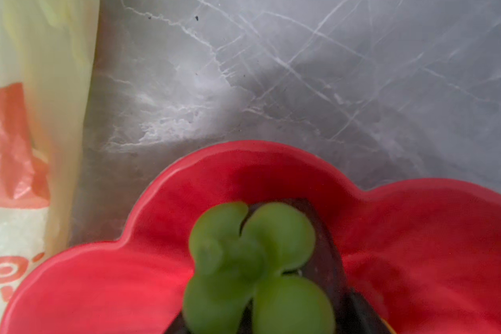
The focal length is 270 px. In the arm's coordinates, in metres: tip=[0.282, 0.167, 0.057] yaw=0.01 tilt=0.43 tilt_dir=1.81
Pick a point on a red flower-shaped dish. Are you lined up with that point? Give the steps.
Red flower-shaped dish: pixel (461, 270)
Spot straight below the gripper: (270, 309)
Gap right in the picture ≈ 0.076 m
Gap up in the picture ≈ 0.007 m
Picture right, in the arm's axes = (cos(yaw), sin(yaw)) = (cos(0.01), sin(0.01)) = (1.000, 0.010)
Picture up, in the arm's axes = (-sin(yaw), cos(yaw)) = (-0.010, 1.000)
Move = gap right × picture right + gap up × picture up = 0.076 × (1.000, 0.010) + 0.007 × (-0.010, 1.000) = (0.076, 0.008) m
Goal = tip + move = (0.282, 0.167) + (0.076, 0.008) = (0.358, 0.175) m
Distance to move = √(0.076² + 0.008²) = 0.076 m
Lined up (within 0.02 m)? 0.076 ≥ 0.02, so no
